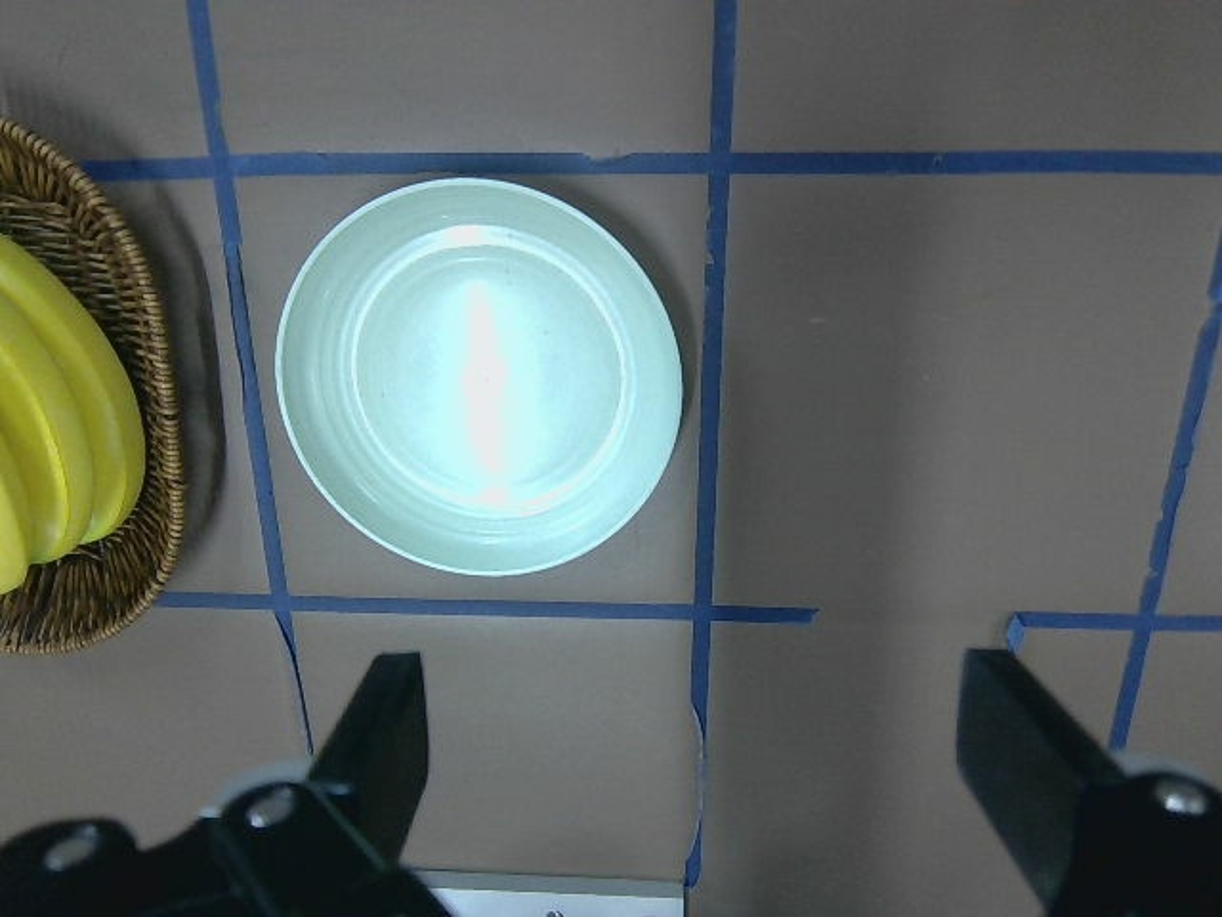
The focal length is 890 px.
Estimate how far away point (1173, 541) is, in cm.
46.5
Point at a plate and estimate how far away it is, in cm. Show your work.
Pixel: (482, 381)
Opposite edges: (277, 377), (680, 377)
Size in the image = 680 - 277 = 403 px
Actual size ≈ 19.6 cm
Depth = focal length * actual size / size in the image = 890 * 19.6 / 403 = 43.3 cm
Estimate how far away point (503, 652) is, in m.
0.507
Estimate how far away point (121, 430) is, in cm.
43.1
